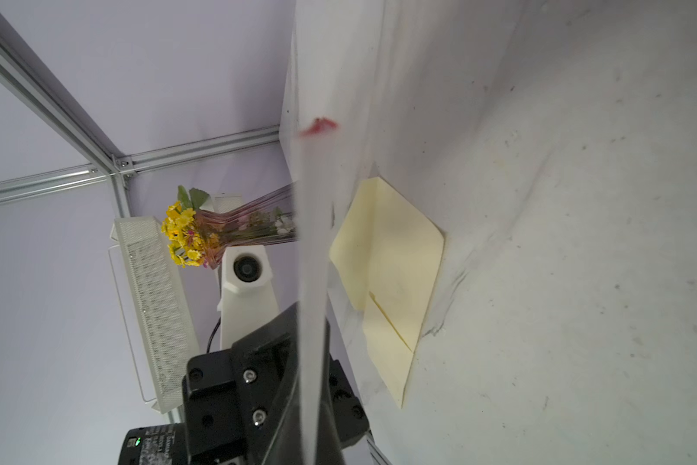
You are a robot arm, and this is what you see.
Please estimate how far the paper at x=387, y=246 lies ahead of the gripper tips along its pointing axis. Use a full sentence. Only counting the approach direction, the paper at x=387, y=246 is forward of the fingertip plane by 25.1cm.
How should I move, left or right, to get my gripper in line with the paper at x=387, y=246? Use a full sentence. To reach the paper at x=387, y=246, the hand has to go right.
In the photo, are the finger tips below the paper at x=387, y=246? Yes.
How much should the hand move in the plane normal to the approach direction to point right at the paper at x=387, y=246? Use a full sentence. To center the paper at x=387, y=246 on the tool axis, the gripper moves 9.4cm right and 5.9cm down.
